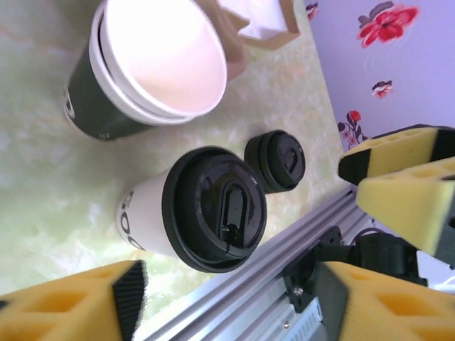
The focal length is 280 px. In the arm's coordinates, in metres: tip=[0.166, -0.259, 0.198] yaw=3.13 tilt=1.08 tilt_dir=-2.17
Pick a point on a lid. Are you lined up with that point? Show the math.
Lid: pixel (215, 225)
Where the gripper would land if lowered straight down: (64, 256)
Offset right in the picture: about 0.048 m
Offset up in the picture: about 0.021 m
Picture right, in the arm's axes = (cos(yaw), sin(yaw)) = (cos(3.13), sin(3.13)) = (-1.000, 0.012)
Picture up, in the arm's axes = (-sin(yaw), cos(yaw)) = (-0.012, -1.000)
Move = offset right * picture right + offset up * picture up = 0.048 * (-1.000, 0.012) + 0.021 * (-0.012, -1.000) = (-0.048, -0.020) m
Goal = tip + move = (0.166, -0.259) + (-0.048, -0.020) = (0.118, -0.279) m
Length of the move = sqrt((-0.048)^2 + (-0.020)^2) = 0.052 m
Lined up (within 0.02 m)? 0.052 >= 0.02, so no
